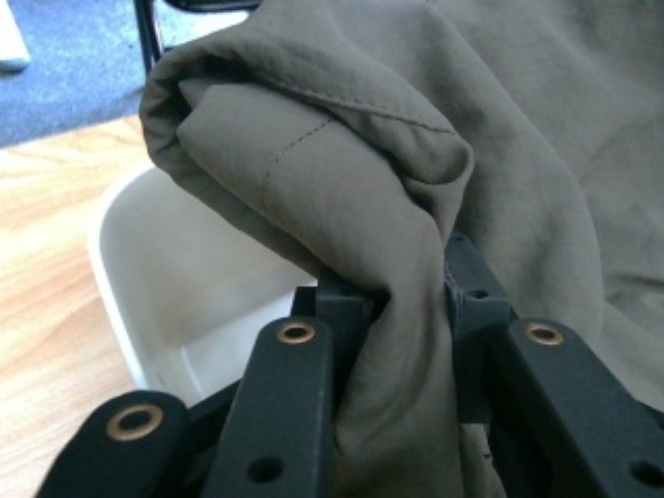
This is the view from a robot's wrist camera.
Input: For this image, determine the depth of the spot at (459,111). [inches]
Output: Its depth is about 4.7 in.
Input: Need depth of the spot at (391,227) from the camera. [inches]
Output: Roughly 3.2 in from the viewpoint.
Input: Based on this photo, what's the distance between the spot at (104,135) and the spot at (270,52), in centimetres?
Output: My estimate is 24.8 cm.
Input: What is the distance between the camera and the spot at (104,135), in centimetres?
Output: Roughly 29.3 cm.
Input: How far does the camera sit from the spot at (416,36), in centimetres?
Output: Maybe 13.2 cm.
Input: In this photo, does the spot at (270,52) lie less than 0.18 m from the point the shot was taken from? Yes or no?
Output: yes
